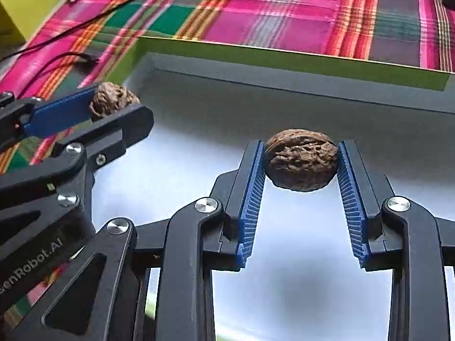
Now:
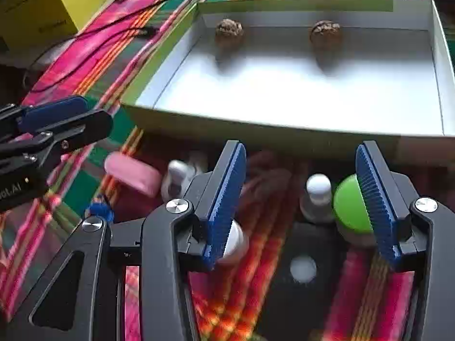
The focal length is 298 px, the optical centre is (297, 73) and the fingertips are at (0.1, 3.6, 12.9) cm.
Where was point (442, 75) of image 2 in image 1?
out of view
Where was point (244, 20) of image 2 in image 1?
[204, 69]
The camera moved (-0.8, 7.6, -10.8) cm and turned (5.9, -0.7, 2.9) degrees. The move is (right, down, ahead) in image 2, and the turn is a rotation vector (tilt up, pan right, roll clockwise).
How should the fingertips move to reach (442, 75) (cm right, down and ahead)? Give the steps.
Match in image 1: out of view, so can't triangulate
Estimated depth ≈ 20.2 cm
Right of the camera ≈ 10.7 cm
Down from the camera ≈ 0.1 cm
Offset = (right, down, depth) - fingertips = (10.7, 0.1, 20.2) - (0.1, 3.6, 12.9) = (10.6, -3.5, 7.3) cm
Between the fingers? no
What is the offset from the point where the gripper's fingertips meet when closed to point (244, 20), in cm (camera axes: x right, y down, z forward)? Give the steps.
Match in image 1: (204, 69)
Lens distortion: small
Without the rotation = (204, 69) rotated by (-5.9, 0.7, -2.9) degrees = (208, 104)
Parallax in y = 104 - 20 = 84 px
Pixels from centre = 104 - 73 = 31 px
Depth = (focal length × move down - pixels from centre × move ahead) / parallax = (298 × 7.6 - 31 × (-10.8)) / 84 = (2264.8 - (-334.8)) / 84 = 2599.6 / 84 = 30.9 cm
Right of the camera ≈ -5.7 cm
Down from the camera ≈ -5.7 cm
Offset = (right, down, depth) - fingertips = (-5.7, -5.7, 30.9) - (0.1, 3.6, 12.9) = (-5.8, -9.3, 18.0) cm
Between the fingers? no
